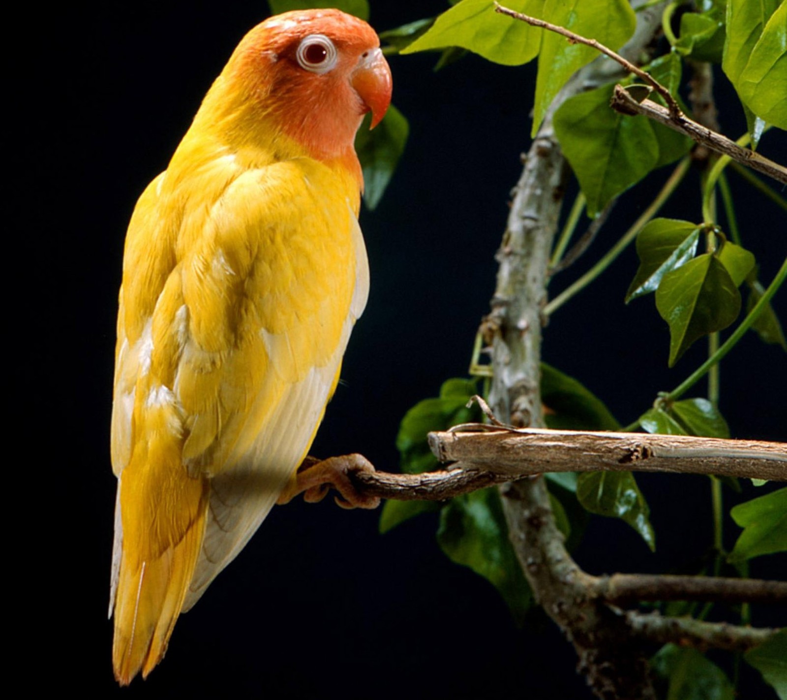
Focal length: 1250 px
The estimated depth of the plant stem seen at (622, 241) from the camera is 315 mm.
